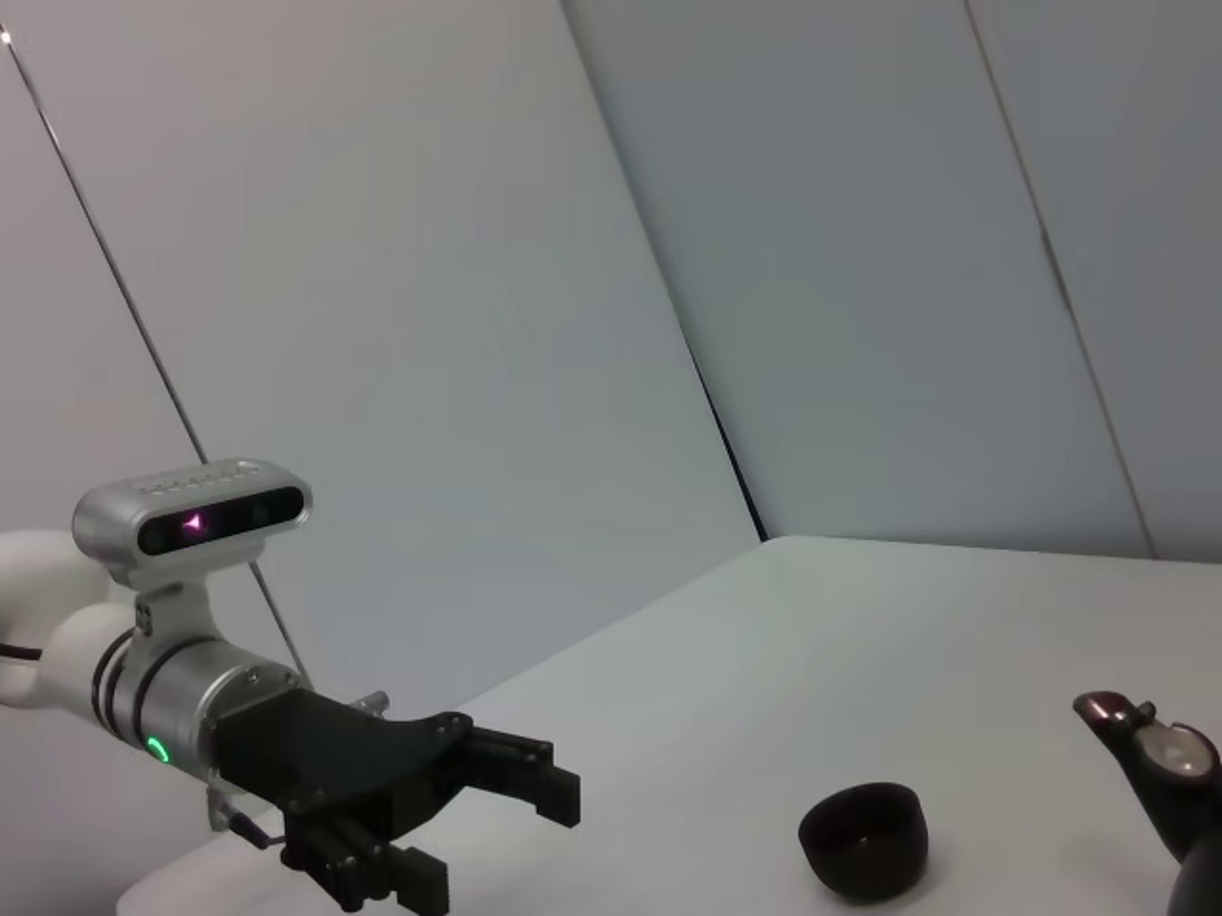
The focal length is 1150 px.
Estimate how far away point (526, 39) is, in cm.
95.2
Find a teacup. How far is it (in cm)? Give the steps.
Position in the image: (863, 842)
Opposite edges: (813, 871), (922, 816)
Size in pixels = sqrt((922 - 813)^2 + (871 - 816)^2) = 122 px
True size ≈ 4.9 cm
Depth = focal length * true size / size in pixels = 1150 * 4.9 / 122 = 46.2 cm
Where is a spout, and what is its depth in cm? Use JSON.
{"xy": [1144, 750], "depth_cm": 33.6}
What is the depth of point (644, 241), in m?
1.003
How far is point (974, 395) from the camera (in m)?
0.767
